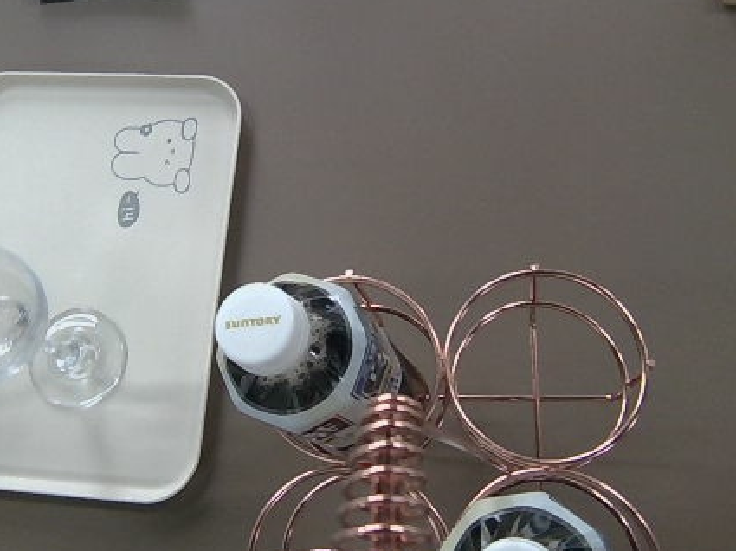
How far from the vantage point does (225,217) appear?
1.866 feet

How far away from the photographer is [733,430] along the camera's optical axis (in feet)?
1.708

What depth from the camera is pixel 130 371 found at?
551 mm

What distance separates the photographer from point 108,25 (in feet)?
2.057

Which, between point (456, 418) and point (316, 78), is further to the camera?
point (316, 78)

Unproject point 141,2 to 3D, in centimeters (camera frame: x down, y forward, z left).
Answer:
(-21.7, 63.1, 18.0)

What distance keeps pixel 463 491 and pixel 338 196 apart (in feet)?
0.719

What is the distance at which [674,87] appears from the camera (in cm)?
58.4

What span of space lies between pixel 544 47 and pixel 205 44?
10.09 inches

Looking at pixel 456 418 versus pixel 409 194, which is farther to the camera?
pixel 409 194

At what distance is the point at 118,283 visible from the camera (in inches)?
22.38

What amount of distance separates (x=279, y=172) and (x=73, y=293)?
0.565 feet

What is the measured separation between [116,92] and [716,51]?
44.2 cm

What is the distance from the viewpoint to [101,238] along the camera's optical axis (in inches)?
22.78

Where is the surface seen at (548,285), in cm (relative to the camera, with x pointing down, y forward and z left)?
(0.6, 55.2, -12.1)

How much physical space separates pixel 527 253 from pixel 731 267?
0.435 feet

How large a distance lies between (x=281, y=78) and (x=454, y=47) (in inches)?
5.17

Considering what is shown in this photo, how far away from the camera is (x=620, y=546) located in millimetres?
506

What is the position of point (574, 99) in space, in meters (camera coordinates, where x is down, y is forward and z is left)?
(-0.126, 0.587, -0.147)

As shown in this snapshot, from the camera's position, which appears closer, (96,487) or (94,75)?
(96,487)

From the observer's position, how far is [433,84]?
23.51 inches
